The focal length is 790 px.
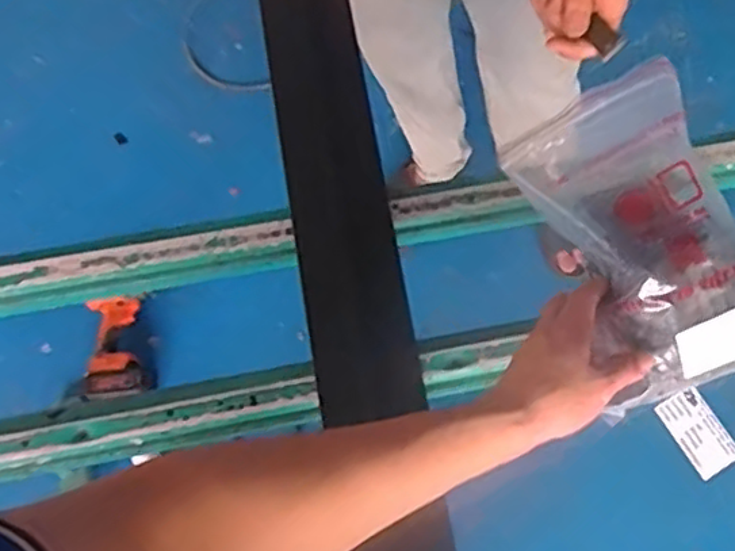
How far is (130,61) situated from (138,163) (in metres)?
0.23

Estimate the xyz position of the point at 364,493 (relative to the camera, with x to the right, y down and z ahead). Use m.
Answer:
(-0.001, 0.132, 0.478)

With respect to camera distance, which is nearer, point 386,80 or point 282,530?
point 282,530

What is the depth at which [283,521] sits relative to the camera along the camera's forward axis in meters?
0.45

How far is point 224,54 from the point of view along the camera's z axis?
5.932 ft

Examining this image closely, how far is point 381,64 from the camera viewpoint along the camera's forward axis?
1.22 metres

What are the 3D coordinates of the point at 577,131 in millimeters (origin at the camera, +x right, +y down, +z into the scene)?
(170, -117, 624)

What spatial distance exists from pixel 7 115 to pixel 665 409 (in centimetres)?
168.8

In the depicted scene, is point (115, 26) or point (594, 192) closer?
point (594, 192)

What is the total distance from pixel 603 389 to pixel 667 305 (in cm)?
9.2

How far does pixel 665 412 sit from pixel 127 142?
148.2cm

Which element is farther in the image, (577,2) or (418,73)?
(418,73)

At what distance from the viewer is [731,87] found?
5.511 feet

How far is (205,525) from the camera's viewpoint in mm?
428

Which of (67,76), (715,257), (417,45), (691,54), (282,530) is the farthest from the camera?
(67,76)

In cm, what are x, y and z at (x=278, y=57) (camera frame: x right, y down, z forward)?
(-8.0, -20.1, 75.0)

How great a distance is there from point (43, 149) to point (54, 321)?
0.43 meters

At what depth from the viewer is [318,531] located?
46.8cm

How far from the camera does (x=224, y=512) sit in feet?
1.43

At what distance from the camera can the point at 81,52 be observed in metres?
1.89

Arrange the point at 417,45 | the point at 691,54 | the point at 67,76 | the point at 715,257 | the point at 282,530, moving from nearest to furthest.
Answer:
the point at 282,530 → the point at 715,257 → the point at 417,45 → the point at 691,54 → the point at 67,76

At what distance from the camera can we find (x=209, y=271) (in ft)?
2.47

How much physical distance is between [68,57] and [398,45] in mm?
1012
